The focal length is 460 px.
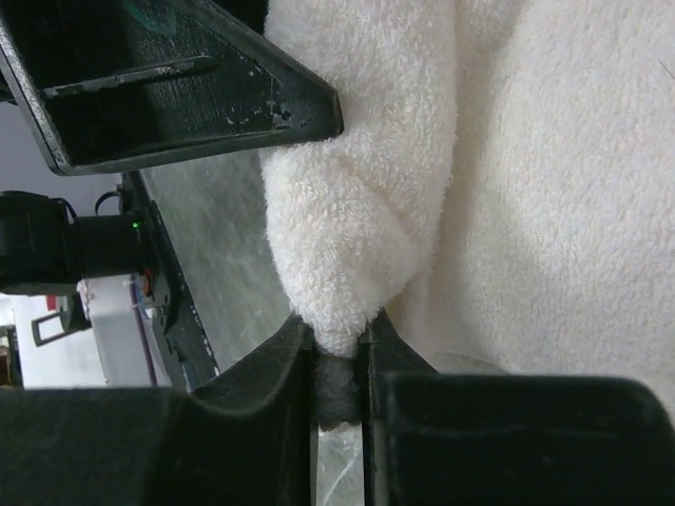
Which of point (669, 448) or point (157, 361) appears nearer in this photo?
point (669, 448)

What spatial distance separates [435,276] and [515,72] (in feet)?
0.239

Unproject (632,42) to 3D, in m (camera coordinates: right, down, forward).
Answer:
(0.072, -0.051, 0.106)

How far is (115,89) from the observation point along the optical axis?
0.445 feet

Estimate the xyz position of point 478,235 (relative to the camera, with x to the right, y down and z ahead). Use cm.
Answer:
(4.7, -0.6, 15.0)

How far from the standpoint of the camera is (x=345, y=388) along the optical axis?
113mm

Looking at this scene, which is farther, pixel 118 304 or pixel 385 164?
pixel 118 304

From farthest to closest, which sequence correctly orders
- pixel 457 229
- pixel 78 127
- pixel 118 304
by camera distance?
pixel 118 304 > pixel 457 229 > pixel 78 127

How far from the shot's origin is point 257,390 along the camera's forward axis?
7.5cm

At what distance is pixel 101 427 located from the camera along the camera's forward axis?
3.3 cm

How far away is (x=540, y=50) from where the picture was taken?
0.125 meters

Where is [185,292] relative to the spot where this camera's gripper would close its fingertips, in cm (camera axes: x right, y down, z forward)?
(-14.0, 1.8, 27.1)

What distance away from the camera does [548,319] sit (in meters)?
0.132

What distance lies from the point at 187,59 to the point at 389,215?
0.069 metres

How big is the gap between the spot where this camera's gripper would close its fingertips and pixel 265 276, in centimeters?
14.5

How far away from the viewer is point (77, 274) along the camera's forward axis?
437 millimetres

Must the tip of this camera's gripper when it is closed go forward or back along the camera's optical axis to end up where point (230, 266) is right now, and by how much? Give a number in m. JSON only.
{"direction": "forward", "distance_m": 0.181}

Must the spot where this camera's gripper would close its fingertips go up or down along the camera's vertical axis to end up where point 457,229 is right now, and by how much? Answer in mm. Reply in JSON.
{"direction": "up", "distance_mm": 26}

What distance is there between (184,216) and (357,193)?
0.315m

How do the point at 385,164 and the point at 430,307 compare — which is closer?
the point at 385,164

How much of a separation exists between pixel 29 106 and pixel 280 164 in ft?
0.231

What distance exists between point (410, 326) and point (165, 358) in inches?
15.10

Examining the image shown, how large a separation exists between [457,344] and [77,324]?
108.41 inches

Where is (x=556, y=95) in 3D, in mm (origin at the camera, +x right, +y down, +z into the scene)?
(61, -44, 123)

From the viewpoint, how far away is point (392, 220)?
0.421ft

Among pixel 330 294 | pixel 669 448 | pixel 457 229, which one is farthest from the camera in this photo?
pixel 457 229

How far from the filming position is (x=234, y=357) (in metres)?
0.343
